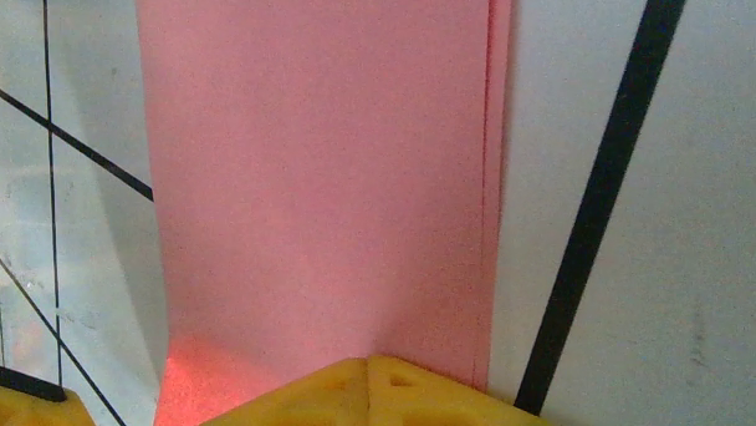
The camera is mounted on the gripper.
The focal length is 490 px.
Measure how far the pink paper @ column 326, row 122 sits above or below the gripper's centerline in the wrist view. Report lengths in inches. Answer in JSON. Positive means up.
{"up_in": 2}

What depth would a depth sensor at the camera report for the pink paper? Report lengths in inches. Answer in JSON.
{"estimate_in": 4}

